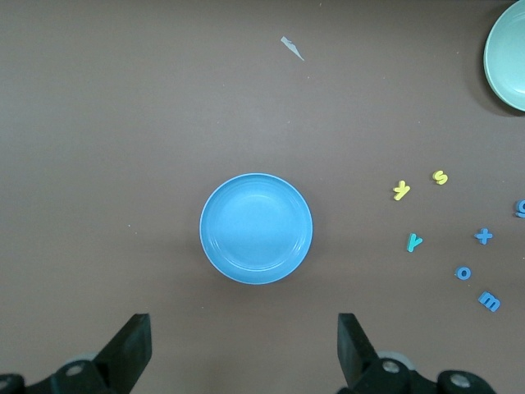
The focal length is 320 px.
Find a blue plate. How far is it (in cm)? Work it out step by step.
Position in the image: (256, 217)
Edge pixels: (200, 229), (312, 229)
Size in pixels = 312 - 200 = 112 px
True size ~ 19.5 cm
Distance from the camera = focal length * true size / size in pixels = 320 * 19.5 / 112 = 55.7 cm
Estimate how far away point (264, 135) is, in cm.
56.6
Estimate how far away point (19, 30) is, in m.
0.541
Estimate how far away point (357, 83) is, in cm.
56.2
